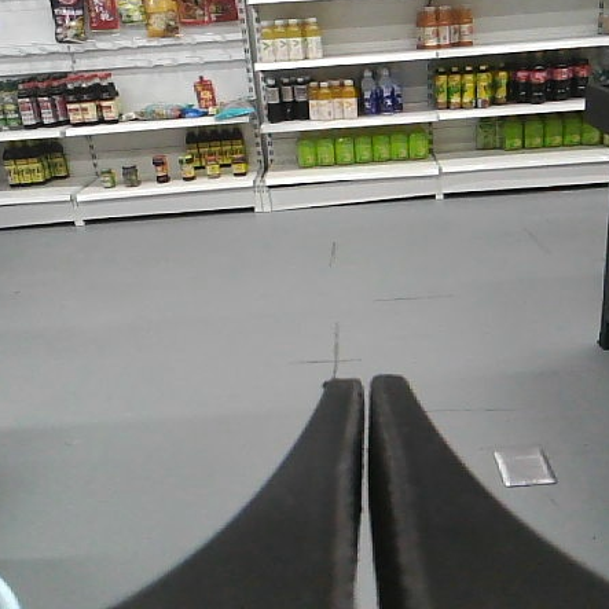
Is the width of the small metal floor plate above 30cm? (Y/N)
N

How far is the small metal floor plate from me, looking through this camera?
approx. 154cm

